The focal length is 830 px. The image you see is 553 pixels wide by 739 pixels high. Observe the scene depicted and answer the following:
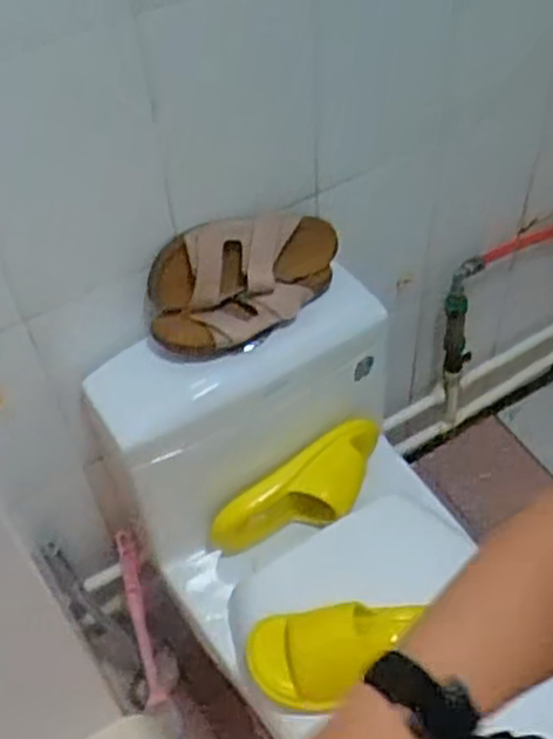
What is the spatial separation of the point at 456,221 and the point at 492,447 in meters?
0.603

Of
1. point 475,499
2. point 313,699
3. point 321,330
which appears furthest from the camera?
point 475,499

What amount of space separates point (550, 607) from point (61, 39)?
0.594 m

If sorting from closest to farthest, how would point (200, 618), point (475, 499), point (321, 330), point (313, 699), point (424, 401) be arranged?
point (313, 699) → point (321, 330) → point (200, 618) → point (424, 401) → point (475, 499)

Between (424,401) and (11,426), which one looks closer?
(11,426)

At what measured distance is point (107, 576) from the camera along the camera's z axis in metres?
1.258

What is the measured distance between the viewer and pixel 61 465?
1.121 metres

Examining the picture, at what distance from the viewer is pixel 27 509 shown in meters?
1.127

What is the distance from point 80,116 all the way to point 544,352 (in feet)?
3.630

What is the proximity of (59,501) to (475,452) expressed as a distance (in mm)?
880

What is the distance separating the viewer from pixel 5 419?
3.292 ft

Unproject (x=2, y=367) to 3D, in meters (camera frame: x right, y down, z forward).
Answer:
(-0.314, -0.002, 0.958)

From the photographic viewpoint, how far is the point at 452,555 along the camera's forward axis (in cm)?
116.7

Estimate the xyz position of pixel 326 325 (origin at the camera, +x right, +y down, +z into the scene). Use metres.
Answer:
(0.064, -0.057, 1.075)

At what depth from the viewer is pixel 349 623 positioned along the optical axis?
0.990 metres

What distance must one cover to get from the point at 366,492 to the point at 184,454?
0.274 metres

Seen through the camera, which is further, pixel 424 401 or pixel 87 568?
pixel 424 401

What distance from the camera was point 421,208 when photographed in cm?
120.5

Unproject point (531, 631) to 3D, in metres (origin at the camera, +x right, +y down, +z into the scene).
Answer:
(0.138, 0.142, 0.452)

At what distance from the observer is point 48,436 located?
1.072 meters

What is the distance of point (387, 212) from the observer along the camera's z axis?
1180mm

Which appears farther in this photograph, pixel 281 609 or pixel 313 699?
pixel 281 609

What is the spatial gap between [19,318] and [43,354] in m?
0.075
